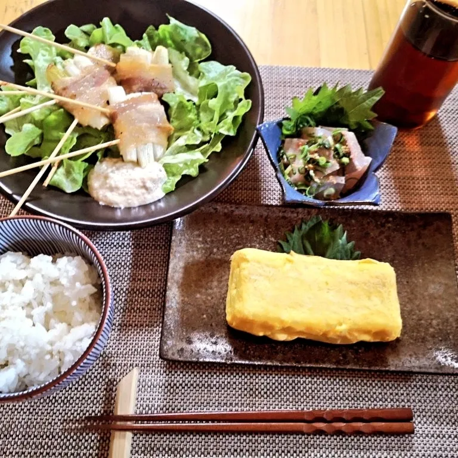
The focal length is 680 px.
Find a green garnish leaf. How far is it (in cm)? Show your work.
Location: (333, 109)
Opposite edges: (282, 122), (384, 92)
Size in pixels = √((384 - 282)² + (122 - 92)²) = 106 px
True size ≈ 7.9 cm
Depth = focal length × true size / size in pixels = 680 × 7.9 / 106 = 50.7 cm
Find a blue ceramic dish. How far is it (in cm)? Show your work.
Location: (364, 185)
Opposite edges: (270, 161), (378, 168)
Size in pixels = √((378 - 270)² + (168 - 161)²) = 108 px
True size ≈ 7.9 cm
Depth = focal length × true size / size in pixels = 680 × 7.9 / 108 = 49.7 cm
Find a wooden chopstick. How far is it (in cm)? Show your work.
Location: (269, 415)
Opposite edges: (86, 417), (412, 415)
Size in pixels = √((412 - 86)² + (417 - 415)²) = 326 px
True size ≈ 21.5 cm
Depth = focal length × true size / size in pixels = 680 × 21.5 / 326 = 44.8 cm
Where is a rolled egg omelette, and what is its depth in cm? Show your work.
Location: (312, 298)
Opposite edges: (228, 288), (399, 308)
Size in pixels = √((399 - 228)² + (308 - 288)²) = 172 px
True size ≈ 11.7 cm
Depth = focal length × true size / size in pixels = 680 × 11.7 / 172 = 46.3 cm
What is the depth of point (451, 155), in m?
0.558
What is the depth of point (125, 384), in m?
0.456
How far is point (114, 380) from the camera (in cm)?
46.5
